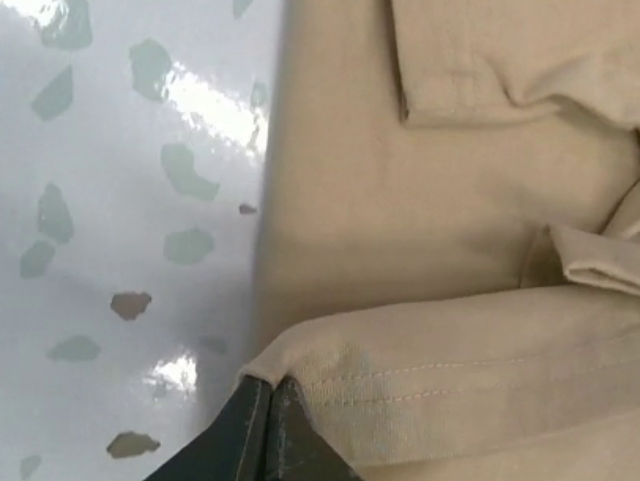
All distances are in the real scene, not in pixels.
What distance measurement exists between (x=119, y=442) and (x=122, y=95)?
0.330 ft

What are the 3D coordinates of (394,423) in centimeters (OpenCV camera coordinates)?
(1.8, 4.5, 15.0)

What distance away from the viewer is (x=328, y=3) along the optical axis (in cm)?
17.7

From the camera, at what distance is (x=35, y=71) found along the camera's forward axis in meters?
0.156

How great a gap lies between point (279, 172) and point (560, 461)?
0.492ft

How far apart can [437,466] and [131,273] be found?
0.393 ft

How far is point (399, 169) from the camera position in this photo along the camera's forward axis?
0.193 meters

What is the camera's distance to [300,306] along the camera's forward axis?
0.624 feet

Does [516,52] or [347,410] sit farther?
[516,52]

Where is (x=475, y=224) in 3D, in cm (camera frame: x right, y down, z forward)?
(5.1, -0.5, 20.5)

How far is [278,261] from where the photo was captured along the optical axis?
0.608 feet

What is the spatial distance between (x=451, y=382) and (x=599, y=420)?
0.163ft

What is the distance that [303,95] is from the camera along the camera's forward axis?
179 millimetres

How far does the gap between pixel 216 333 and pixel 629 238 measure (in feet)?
0.487

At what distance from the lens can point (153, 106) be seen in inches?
6.57

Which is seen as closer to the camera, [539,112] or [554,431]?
[554,431]

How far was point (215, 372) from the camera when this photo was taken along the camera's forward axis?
18.6cm

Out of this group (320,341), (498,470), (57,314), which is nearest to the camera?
(320,341)

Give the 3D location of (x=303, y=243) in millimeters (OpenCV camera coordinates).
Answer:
(-5, 1, 186)

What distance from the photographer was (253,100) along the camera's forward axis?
17.6cm

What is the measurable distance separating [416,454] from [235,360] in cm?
6.5

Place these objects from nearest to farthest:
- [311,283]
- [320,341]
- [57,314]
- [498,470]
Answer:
[320,341] < [57,314] < [311,283] < [498,470]
